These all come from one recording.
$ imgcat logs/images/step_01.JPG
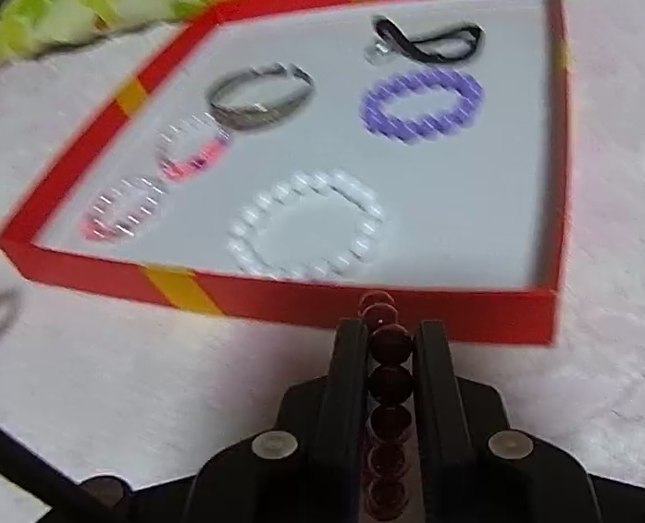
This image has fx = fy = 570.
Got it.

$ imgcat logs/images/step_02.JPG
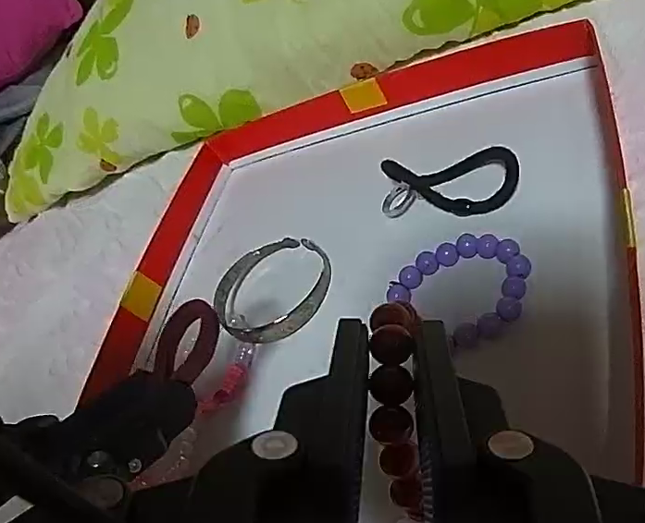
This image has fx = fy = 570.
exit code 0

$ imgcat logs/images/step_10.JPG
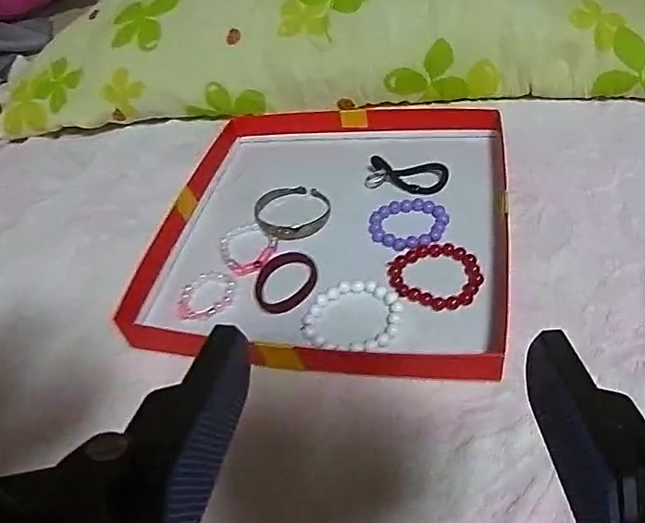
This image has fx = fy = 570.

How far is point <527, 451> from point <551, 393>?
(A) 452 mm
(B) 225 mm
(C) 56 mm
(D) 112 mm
(B)
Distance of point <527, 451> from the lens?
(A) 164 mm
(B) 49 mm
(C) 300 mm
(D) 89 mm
(C)
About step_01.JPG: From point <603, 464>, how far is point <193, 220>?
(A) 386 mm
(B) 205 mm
(B)
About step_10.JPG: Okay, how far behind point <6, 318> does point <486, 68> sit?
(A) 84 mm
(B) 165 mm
(A)
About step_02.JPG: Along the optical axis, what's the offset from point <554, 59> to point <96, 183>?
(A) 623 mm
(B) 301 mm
(B)
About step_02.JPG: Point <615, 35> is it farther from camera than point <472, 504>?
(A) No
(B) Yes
(B)
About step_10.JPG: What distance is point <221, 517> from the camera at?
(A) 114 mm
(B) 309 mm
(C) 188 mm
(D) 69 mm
(B)
